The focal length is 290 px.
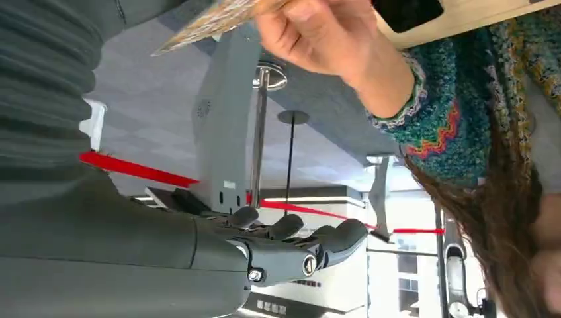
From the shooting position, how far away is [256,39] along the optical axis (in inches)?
59.95

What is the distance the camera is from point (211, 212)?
1149 millimetres

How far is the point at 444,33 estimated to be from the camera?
0.455m

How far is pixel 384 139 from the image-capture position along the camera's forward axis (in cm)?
324.7

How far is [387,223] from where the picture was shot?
3.473 metres

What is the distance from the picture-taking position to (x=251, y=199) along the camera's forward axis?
1.789 m
